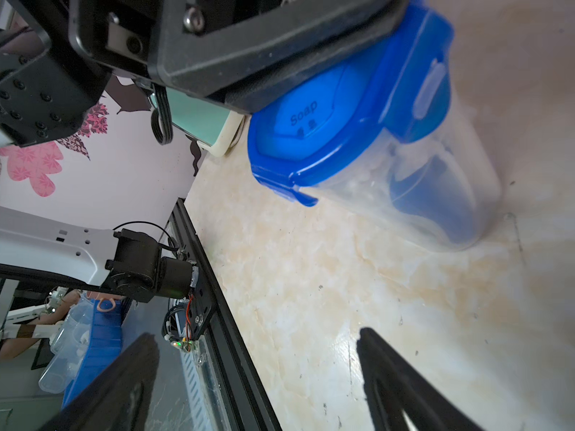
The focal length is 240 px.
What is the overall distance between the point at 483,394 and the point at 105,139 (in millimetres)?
733

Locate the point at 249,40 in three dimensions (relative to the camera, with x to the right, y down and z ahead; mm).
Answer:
(-13, -56, 79)

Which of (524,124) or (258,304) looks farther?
(258,304)

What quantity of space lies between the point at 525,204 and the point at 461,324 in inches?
3.12

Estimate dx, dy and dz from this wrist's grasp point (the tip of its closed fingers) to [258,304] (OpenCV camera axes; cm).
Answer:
(-2.7, 5.7, 21.0)

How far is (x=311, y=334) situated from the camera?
0.242m

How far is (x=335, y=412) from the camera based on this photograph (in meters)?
0.206

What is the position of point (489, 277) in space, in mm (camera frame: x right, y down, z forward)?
(123, 35, 170)

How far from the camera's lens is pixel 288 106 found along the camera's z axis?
10.4 centimetres

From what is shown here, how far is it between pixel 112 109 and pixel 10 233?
40.3 cm

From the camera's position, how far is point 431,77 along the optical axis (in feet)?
0.259

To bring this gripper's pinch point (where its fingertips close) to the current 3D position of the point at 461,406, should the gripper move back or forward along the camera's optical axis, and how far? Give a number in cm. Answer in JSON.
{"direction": "forward", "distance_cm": 6.5}

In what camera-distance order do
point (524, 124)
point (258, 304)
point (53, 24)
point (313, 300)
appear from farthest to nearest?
point (258, 304) > point (313, 300) > point (524, 124) > point (53, 24)

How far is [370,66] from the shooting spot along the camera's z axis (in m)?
0.079

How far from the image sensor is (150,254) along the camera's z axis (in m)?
0.357

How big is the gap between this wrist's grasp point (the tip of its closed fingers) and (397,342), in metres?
0.137

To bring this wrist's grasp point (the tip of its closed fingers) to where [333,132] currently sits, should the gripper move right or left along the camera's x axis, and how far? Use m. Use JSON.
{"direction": "right", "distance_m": 0.027}

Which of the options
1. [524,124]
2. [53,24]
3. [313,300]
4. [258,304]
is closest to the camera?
[53,24]

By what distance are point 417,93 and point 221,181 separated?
459mm

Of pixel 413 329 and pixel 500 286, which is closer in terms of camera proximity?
pixel 500 286

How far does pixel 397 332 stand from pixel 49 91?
0.950ft

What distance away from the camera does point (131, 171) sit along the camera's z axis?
597 millimetres

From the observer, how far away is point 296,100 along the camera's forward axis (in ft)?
0.331

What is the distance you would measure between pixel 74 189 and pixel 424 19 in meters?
0.747

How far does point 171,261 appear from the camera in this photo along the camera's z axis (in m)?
0.392

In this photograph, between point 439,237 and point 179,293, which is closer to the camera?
point 439,237

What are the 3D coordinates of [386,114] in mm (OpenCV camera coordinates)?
(29, -28, 76)
